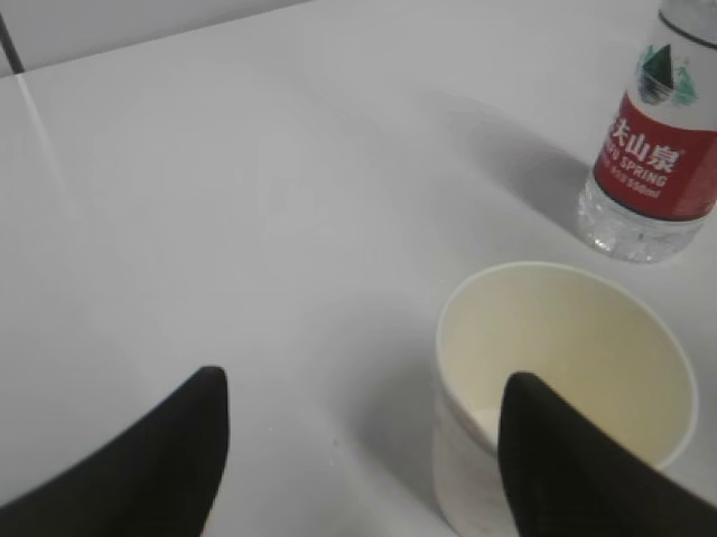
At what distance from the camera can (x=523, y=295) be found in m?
0.186

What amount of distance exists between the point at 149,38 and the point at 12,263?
0.953 feet

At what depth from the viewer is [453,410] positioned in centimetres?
15.7

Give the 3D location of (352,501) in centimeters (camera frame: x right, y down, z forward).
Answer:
(-0.2, 9.3, 20.5)

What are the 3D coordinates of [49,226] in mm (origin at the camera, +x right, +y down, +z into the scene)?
(-173, -13, 312)

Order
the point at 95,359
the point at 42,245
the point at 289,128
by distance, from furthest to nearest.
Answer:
the point at 289,128
the point at 42,245
the point at 95,359

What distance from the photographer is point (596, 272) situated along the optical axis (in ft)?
0.967

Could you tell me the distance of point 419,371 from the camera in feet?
0.810

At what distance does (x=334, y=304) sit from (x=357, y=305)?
1.2 cm

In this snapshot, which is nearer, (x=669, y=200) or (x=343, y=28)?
(x=669, y=200)

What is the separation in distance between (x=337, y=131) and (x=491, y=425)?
0.781 feet

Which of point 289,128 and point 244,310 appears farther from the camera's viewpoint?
point 289,128

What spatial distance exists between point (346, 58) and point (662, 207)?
29.5 cm

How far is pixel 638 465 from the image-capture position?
0.273 feet

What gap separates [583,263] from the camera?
30.0cm

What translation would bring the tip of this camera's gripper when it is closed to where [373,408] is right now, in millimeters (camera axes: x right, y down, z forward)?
(4, 32, 113)

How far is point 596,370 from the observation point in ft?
0.610

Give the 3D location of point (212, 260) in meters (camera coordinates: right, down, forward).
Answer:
(-0.078, 0.005, 0.296)

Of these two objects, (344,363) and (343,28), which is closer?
(344,363)

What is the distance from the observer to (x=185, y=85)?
43.5 centimetres

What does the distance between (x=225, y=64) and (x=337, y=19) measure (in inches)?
5.30

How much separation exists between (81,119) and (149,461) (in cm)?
36.8

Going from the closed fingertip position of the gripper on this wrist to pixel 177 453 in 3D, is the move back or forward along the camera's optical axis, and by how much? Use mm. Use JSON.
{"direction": "back", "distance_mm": 20}

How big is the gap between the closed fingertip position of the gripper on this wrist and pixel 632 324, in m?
0.097

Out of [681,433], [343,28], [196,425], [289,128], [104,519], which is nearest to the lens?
[104,519]

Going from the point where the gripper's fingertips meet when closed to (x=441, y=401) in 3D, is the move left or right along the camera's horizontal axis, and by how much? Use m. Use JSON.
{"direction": "right", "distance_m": 0.022}

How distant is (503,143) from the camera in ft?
1.261
